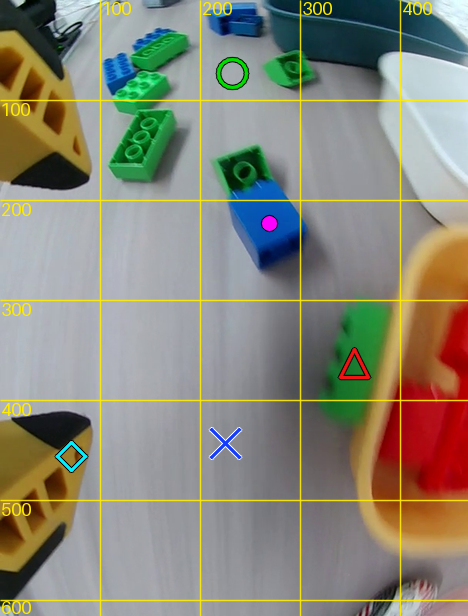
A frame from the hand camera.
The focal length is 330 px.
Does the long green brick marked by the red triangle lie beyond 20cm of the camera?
no

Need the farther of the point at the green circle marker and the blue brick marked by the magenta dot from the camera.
The point at the green circle marker is deeper.

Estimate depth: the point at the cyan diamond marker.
I'd say 7.3cm.

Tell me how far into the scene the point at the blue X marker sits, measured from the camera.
Estimated at 17.5cm.

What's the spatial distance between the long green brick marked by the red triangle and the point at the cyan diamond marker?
That's roughly 12.9cm.

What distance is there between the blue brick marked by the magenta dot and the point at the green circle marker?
They're about 20.5cm apart.

